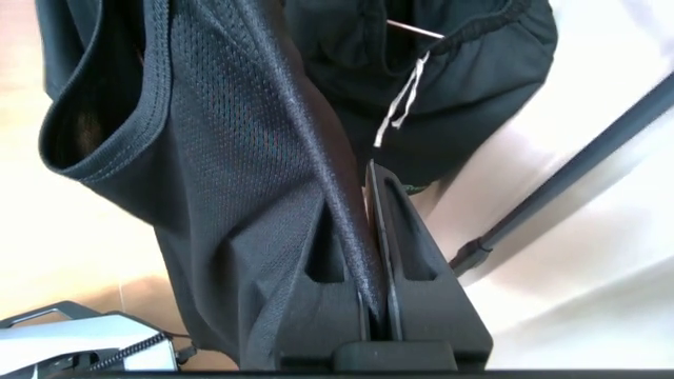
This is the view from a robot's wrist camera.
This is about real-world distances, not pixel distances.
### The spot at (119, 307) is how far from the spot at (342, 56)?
101.2 cm

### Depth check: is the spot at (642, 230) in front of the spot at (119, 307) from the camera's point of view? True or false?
true

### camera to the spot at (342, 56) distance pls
49.8 cm

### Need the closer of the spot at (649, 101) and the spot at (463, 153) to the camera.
the spot at (649, 101)

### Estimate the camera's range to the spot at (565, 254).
59.2 cm

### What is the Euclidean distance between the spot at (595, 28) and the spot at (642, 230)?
29.8 cm

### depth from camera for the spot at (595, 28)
46.7 cm

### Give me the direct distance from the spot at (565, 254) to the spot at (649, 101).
39.0 cm

